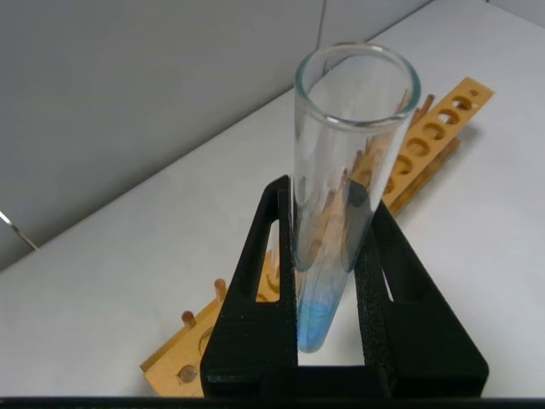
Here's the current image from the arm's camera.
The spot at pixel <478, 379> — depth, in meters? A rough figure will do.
About 0.06 meters.
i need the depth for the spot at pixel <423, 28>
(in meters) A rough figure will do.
Around 0.61 meters.
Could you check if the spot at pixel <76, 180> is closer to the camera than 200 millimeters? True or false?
False
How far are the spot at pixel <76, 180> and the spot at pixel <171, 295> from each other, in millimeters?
It comes to 138 millimeters.
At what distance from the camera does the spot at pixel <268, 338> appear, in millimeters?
The camera is 73 millimeters from the spot at pixel <268, 338>.
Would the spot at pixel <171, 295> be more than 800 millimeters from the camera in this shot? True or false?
False
